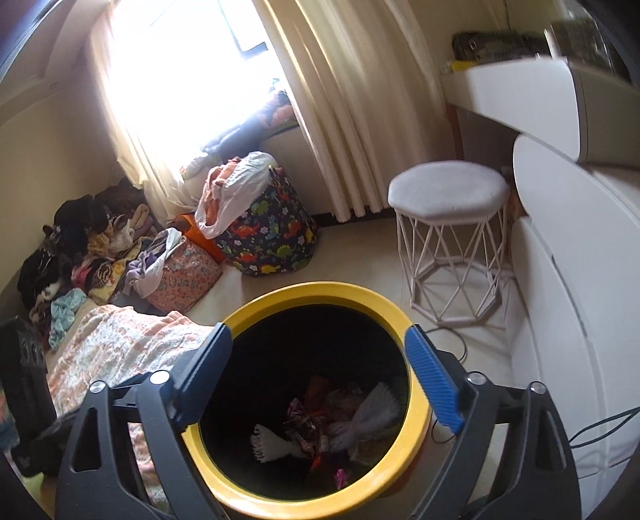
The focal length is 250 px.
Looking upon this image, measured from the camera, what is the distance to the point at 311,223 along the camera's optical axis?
1.360 m

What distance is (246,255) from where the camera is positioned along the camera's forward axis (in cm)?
122.1

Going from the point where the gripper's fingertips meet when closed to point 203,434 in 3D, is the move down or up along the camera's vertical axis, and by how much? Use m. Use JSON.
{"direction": "down", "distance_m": 0.147}

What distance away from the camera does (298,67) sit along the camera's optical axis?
32.59 inches

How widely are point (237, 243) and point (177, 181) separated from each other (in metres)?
0.850

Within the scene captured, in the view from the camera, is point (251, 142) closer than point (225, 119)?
Yes

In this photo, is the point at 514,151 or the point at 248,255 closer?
the point at 514,151

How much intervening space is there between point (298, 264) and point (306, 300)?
97.6cm

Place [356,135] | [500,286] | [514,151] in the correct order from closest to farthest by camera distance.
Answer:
[514,151], [500,286], [356,135]

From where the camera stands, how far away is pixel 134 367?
1.070 ft

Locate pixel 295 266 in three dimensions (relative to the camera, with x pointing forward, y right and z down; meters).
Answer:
(1.277, -0.120, 0.017)

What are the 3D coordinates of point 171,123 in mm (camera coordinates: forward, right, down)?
(1566, -1246, -1182)

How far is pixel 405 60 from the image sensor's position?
0.705 m

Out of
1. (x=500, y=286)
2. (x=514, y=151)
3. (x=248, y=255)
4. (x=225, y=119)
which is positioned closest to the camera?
(x=514, y=151)

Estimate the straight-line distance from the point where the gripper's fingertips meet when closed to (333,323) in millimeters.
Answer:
188

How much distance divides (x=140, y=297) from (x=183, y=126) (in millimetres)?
1496

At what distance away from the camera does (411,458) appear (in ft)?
0.409

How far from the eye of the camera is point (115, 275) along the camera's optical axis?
1304 mm

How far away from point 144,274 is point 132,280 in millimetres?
122

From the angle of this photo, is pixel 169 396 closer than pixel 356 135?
Yes

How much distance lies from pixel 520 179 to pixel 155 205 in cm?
207.3

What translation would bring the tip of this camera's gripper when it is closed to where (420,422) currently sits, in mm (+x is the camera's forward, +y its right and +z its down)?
(10, 73, 79)

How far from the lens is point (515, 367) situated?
0.470 meters

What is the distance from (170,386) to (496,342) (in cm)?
84.2

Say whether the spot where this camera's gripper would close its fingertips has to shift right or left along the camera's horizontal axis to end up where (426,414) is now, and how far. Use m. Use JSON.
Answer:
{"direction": "right", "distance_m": 0.078}

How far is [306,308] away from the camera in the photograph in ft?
1.025

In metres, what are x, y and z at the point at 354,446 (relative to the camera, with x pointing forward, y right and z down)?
(0.294, 0.054, 0.279)
